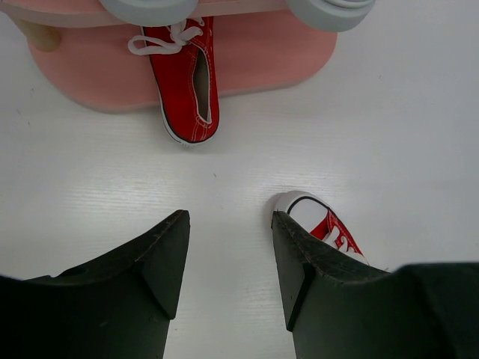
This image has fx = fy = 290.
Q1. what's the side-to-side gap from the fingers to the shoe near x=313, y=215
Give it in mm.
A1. 95 millimetres right, roughly.

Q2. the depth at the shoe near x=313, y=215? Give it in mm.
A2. Roughly 363 millimetres from the viewpoint.

